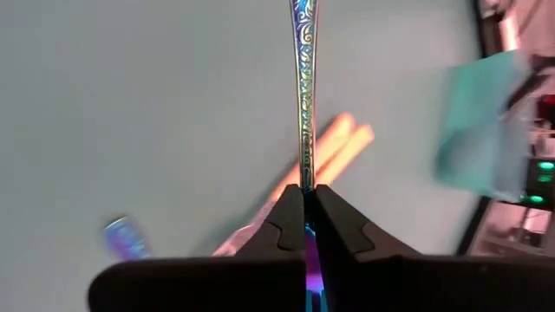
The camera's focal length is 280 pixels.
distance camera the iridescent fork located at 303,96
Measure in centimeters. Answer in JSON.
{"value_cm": 10.6}
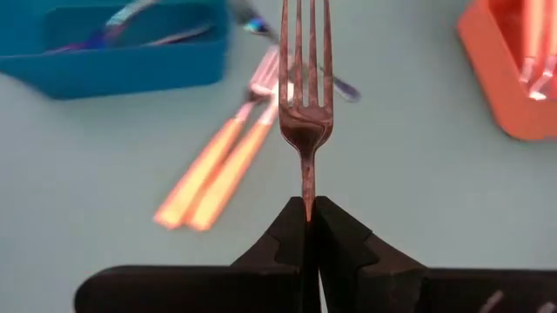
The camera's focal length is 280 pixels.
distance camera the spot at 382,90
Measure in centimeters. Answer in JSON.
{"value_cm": 31.3}
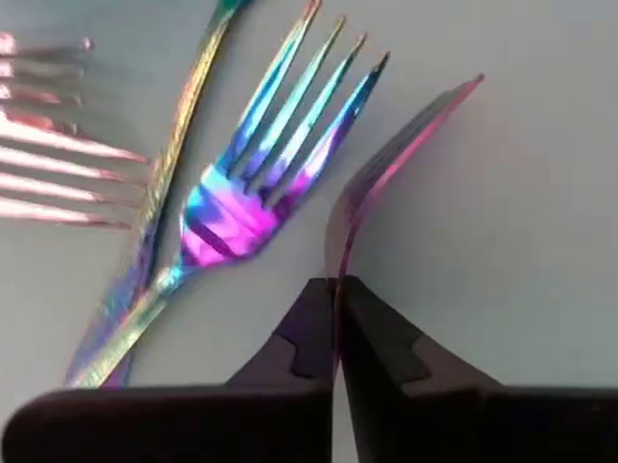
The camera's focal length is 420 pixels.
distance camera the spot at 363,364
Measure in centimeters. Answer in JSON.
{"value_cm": 8.0}
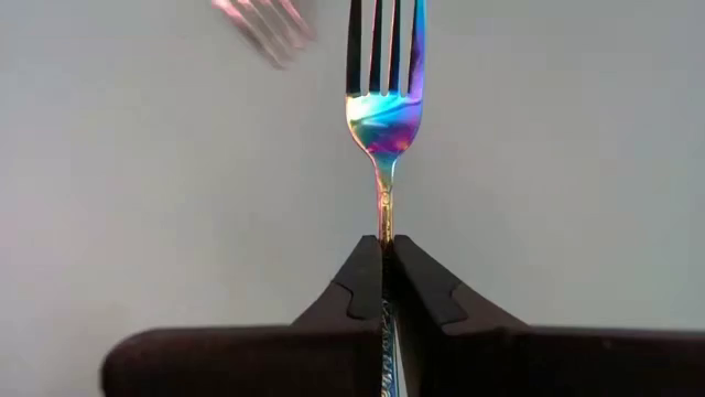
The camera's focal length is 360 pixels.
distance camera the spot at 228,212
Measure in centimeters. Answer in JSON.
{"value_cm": 16.9}
